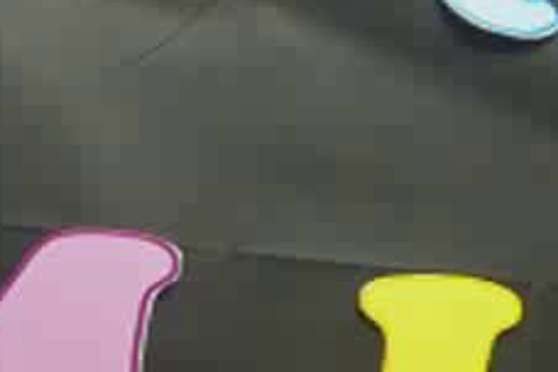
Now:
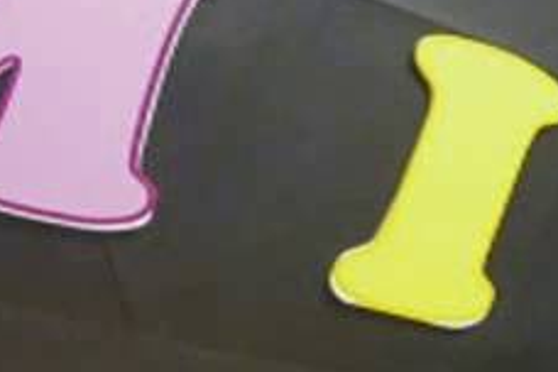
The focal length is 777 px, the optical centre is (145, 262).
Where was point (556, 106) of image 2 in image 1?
[509, 309]
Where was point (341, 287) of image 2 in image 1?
out of view
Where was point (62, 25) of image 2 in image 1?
[45, 351]
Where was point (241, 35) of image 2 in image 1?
[199, 322]
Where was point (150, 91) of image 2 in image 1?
out of view
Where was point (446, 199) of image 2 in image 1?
out of view
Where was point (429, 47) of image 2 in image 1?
[373, 292]
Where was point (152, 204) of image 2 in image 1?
out of view
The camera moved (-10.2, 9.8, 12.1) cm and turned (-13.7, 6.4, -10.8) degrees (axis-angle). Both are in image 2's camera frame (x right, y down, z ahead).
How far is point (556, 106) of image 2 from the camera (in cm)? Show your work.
Same point in image 1: (509, 309)
Lens distortion: too large to triangulate
Estimated depth ~ 66.6 cm
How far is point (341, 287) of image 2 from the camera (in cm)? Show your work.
Same point in image 1: out of view, so can't triangulate
Estimated depth ~ 65.5 cm
